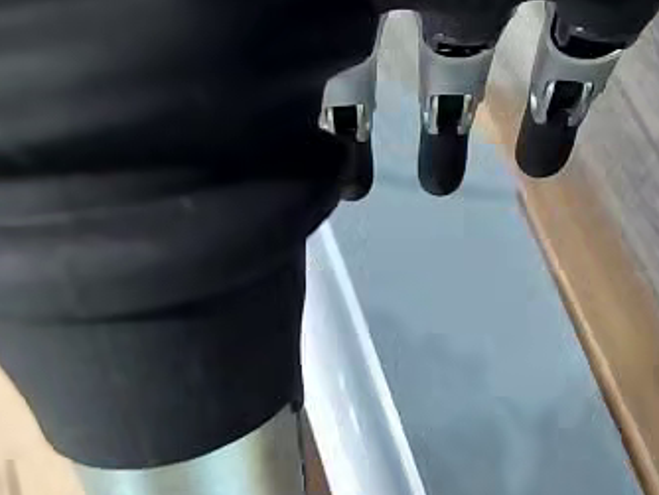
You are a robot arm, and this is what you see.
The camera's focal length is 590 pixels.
sensor-to-pixel column 588, row 146 distance: 62.6 centimeters
pixel column 354, row 79 distance from viewpoint: 13.8 centimeters
lens-to-pixel column 634, row 263 distance: 58.7 centimeters
farther one between pixel column 287, row 71 and pixel column 437, row 117: Pixel column 437, row 117
depth of pixel column 648, row 139: 59.0 centimeters
pixel column 253, row 16 depth (from camera): 4.8 centimeters
